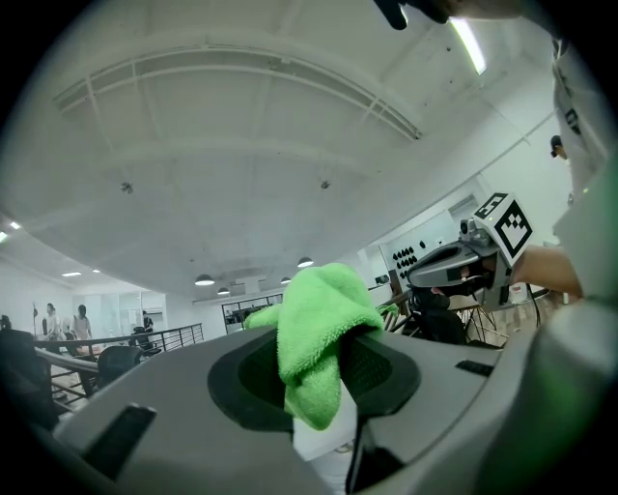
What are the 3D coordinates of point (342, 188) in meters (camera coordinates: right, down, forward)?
(0.839, -1.586, 3.626)

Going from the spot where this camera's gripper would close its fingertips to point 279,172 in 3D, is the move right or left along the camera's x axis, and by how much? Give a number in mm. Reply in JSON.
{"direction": "left", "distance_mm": 630}

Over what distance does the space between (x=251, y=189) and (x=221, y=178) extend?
2.240 feet

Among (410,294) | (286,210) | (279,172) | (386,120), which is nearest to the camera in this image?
(410,294)

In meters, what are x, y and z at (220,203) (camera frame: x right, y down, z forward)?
(-2.087, -1.046, 3.014)

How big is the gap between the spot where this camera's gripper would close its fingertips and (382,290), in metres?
3.96

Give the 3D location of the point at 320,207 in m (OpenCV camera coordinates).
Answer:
(0.287, -1.208, 4.199)

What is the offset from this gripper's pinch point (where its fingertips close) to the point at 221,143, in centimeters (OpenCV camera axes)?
(-141.2, -171.5, 170.0)

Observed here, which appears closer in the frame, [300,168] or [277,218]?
[300,168]

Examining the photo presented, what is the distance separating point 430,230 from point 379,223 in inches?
85.05

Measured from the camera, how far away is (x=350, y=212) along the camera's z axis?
13.457 ft

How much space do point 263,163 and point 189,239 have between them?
3141 millimetres

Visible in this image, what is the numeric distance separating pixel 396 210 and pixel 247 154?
3.19 m

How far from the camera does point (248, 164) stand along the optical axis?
2.36 meters

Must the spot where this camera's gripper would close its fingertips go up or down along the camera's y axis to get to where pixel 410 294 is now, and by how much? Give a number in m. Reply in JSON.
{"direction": "down", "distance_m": 0.225}

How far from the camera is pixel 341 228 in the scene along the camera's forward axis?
453.6 cm

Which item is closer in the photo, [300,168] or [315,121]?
[315,121]

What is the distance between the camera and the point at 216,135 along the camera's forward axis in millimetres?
1662

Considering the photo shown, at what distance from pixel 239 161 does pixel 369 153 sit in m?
2.60

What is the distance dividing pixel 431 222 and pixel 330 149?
12.530 feet

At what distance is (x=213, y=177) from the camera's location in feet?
7.68

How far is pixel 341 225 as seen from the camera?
14.827ft

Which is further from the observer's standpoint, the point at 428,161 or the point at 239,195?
the point at 239,195

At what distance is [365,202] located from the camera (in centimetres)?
359.3

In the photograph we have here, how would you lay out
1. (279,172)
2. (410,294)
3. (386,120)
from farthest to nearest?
(279,172)
(386,120)
(410,294)

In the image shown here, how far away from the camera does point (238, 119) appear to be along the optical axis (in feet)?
5.10

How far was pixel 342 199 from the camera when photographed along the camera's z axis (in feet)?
13.49
